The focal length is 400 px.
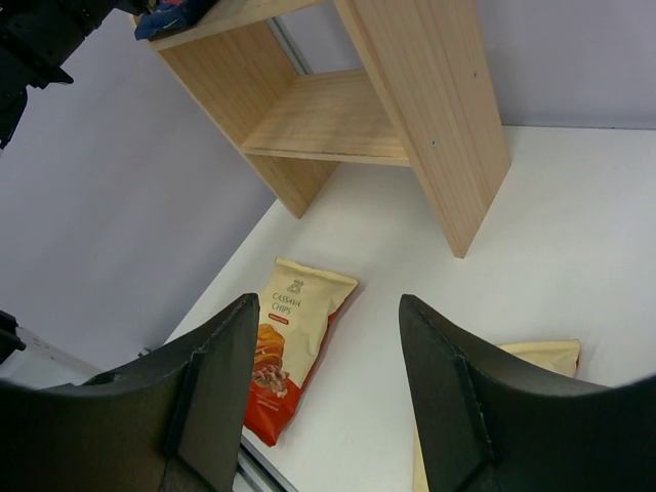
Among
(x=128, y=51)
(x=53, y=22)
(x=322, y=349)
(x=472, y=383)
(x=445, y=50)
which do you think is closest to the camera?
(x=472, y=383)

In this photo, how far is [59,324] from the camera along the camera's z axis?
2.451 ft

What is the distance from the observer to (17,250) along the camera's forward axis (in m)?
0.673

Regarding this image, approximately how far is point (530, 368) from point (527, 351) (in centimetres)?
44.6

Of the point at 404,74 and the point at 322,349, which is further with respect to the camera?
the point at 322,349

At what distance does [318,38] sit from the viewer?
0.800 m

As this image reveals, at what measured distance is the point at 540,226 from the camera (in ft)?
1.937

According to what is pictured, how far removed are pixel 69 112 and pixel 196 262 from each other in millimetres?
384

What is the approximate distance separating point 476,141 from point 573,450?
22.90 inches

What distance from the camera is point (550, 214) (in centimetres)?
59.2

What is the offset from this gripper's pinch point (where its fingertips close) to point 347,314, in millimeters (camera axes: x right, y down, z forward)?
(28, 86, 517)

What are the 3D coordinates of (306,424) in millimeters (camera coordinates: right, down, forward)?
(-36, 255, 584)

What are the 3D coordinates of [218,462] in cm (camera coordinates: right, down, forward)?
(-2.7, 5.2, 9.7)

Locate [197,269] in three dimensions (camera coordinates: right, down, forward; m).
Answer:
(-0.310, 0.043, 0.924)

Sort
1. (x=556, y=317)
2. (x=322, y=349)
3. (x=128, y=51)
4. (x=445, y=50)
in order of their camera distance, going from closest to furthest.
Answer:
(x=445, y=50), (x=556, y=317), (x=322, y=349), (x=128, y=51)

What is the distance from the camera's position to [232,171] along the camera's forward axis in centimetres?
92.0

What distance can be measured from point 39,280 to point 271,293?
41.4cm

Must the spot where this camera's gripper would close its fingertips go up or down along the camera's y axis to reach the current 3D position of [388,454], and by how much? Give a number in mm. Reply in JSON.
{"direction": "down", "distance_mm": 239}

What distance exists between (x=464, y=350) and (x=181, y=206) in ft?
2.792

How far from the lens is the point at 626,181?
56.5 cm

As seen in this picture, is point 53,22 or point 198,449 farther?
point 53,22

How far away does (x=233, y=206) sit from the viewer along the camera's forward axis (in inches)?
37.27

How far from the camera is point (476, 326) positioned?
549 millimetres

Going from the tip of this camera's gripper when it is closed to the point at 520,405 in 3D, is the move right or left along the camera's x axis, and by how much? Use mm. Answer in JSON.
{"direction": "right", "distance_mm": 28}

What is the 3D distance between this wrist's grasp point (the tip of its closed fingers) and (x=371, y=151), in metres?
0.415

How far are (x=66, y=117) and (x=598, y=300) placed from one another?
85.0 cm

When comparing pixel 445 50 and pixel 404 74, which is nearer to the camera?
pixel 404 74
